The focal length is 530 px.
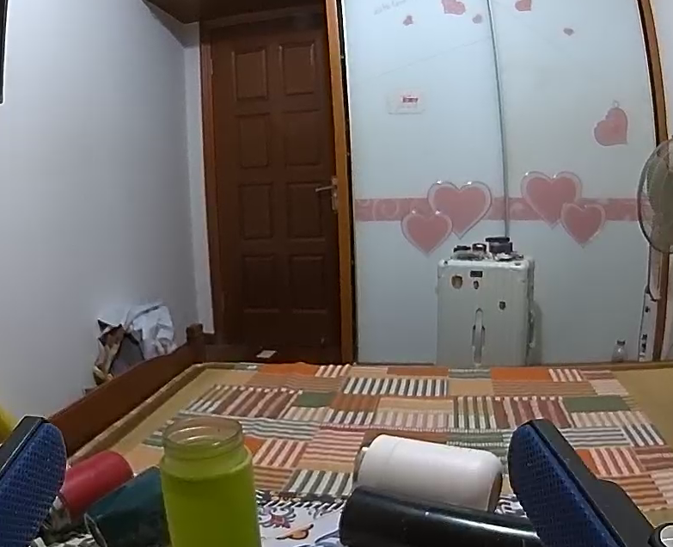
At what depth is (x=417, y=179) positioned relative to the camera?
2.335 meters

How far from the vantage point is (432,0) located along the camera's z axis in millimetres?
2188

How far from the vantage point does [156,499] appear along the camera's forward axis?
44.8cm

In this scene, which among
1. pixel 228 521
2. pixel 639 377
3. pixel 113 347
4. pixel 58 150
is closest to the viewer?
pixel 228 521

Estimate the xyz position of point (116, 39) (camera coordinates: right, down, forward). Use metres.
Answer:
(-1.026, -1.129, 2.209)

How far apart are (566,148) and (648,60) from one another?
0.632 metres

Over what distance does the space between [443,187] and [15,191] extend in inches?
68.77

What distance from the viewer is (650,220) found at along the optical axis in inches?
65.63

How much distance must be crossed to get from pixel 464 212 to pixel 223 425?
2.118m

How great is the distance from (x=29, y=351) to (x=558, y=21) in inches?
101.87

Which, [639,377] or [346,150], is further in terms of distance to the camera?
[346,150]

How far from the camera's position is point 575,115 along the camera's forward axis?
84.55 inches

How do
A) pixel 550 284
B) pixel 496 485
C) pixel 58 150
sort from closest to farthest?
pixel 496 485, pixel 58 150, pixel 550 284

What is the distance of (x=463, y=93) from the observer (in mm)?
2234

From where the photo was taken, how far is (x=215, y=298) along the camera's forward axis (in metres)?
3.207

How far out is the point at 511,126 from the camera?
221.3 cm

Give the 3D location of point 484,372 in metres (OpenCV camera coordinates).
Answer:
(0.443, 0.292, 1.525)

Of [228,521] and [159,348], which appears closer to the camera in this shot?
[228,521]

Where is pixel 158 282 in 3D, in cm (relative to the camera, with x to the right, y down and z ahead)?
(-94.0, 4.7, 271.4)

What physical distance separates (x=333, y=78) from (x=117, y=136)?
103.8 cm

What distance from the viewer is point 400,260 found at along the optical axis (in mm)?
2394

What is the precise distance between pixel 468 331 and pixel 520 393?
67.1cm

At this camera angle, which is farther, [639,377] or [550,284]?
[550,284]
